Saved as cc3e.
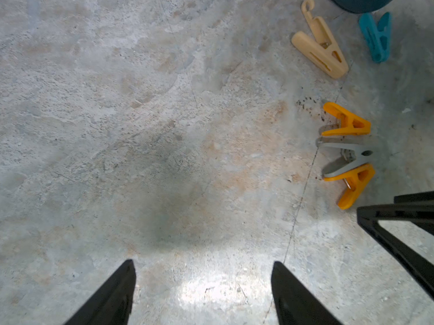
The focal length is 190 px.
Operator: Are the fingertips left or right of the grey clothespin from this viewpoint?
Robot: left
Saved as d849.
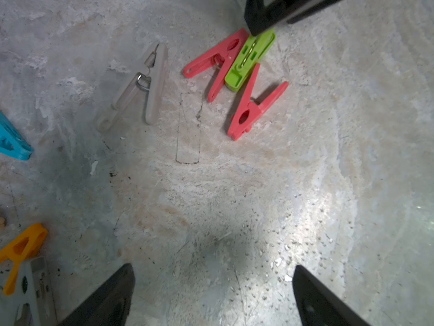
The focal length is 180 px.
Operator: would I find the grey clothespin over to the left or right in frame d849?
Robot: left
